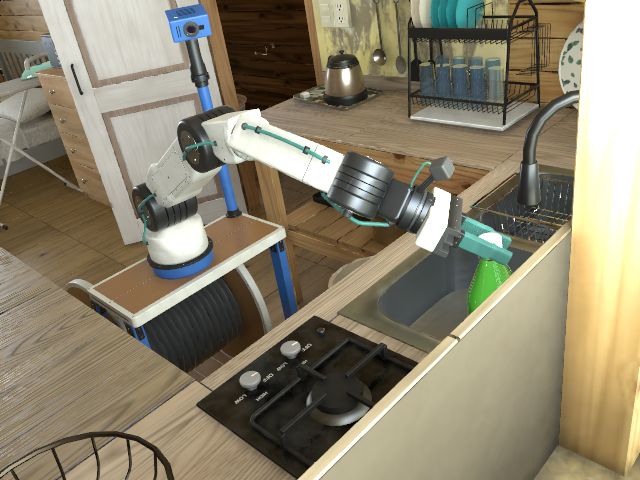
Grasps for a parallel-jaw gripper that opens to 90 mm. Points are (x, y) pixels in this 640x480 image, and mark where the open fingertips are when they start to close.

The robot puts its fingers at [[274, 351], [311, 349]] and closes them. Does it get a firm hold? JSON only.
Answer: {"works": true}

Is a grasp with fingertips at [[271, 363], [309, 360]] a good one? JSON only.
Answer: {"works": false, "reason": "slips"}

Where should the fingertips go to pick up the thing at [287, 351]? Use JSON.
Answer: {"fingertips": [[276, 358], [306, 351]]}

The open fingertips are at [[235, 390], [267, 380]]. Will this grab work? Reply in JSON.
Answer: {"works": true}

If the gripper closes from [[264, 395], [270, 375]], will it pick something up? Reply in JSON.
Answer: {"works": false, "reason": "slips"}

